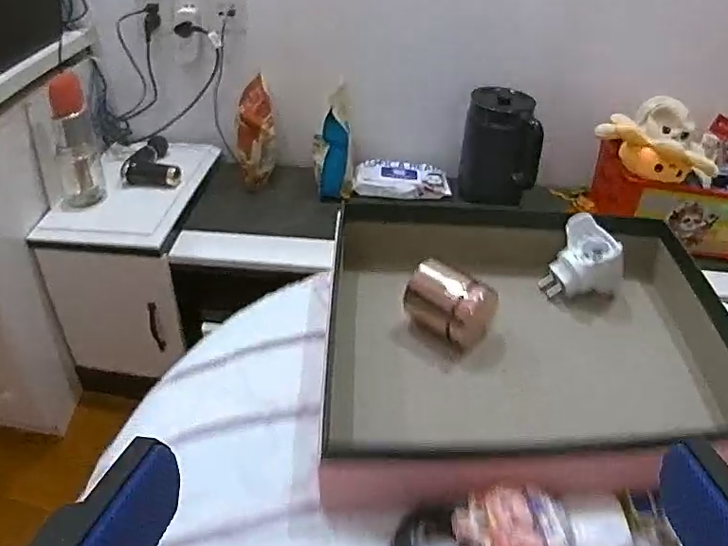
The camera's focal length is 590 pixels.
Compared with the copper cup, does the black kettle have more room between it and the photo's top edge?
No.
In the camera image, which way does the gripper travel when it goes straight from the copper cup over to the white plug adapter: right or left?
Right.
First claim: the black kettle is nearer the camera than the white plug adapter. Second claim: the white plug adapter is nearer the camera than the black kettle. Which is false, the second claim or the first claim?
The first claim.
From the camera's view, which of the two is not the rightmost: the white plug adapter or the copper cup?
The copper cup.
